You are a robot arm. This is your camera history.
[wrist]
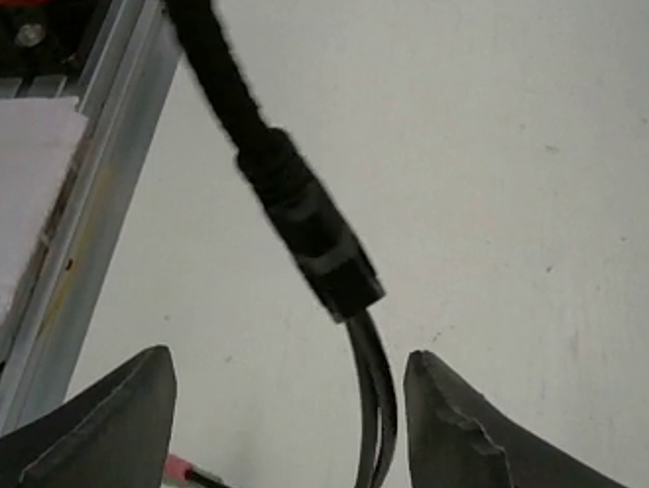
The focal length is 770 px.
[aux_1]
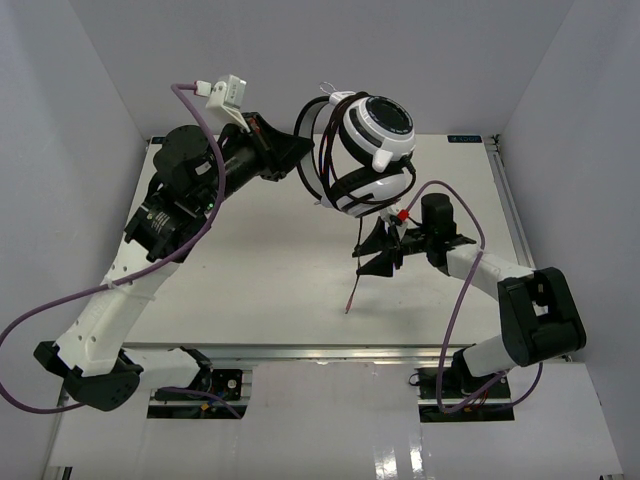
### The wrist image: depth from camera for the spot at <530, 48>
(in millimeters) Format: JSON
{"value_mm": 403}

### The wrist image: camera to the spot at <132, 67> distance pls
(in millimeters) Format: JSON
{"value_mm": 460}

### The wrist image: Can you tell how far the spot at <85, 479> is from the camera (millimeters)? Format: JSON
{"value_mm": 94}

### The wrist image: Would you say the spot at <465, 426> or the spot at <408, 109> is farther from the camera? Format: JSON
{"value": "spot at <408, 109>"}

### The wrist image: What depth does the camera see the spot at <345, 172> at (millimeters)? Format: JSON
{"value_mm": 374}

